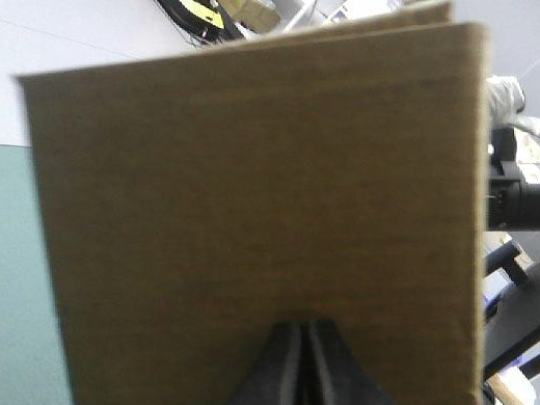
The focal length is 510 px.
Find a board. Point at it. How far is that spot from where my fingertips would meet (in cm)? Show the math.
Where the fingertips would meet: at (305, 358), depth ≈ 12.0 cm
Board: at (263, 187), depth ≈ 11.4 cm
Ahead = object depth − fingertip depth = 11.4 − 12.0 = -0.6 cm
Right of the fingertips ≈ -1.0 cm
Down from the fingertips ≈ -4.0 cm
Straight-line distance = √(ahead² + right² + down²) = √((-0.6)² + (-1.0)² + (-4.0)²) = 4.2 cm
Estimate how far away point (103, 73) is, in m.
0.11
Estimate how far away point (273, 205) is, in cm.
11.4
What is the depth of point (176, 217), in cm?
11.8
